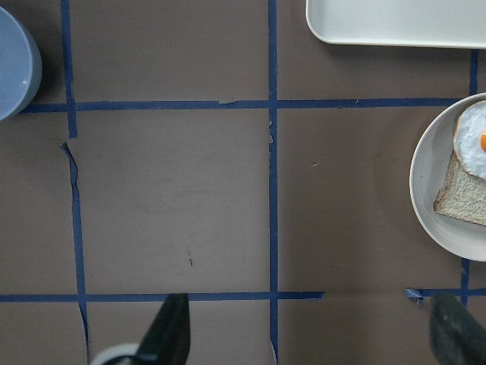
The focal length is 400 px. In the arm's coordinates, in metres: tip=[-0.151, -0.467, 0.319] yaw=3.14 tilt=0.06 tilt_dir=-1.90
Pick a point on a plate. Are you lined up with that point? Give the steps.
Plate: at (473, 241)
Where the gripper would land: (283, 194)
Offset right in the image ≈ 0.228 m
Offset up in the image ≈ -0.062 m
Image right, in the arm's axes = (cos(yaw), sin(yaw)) = (cos(3.14), sin(3.14)) = (-1.000, 0.002)
Image up, in the arm's axes = (-sin(yaw), cos(yaw)) = (-0.002, -1.000)
Move = offset right * image right + offset up * image up = 0.228 * (-1.000, 0.002) + (-0.062) * (-0.002, -1.000) = (-0.228, 0.062) m
Target = tip + move = (-0.151, -0.467) + (-0.228, 0.062) = (-0.379, -0.405) m
Length of the move = sqrt((-0.228)^2 + 0.062^2) = 0.236 m
Lined up (within 0.02 m)? 0.236 >= 0.02, so no
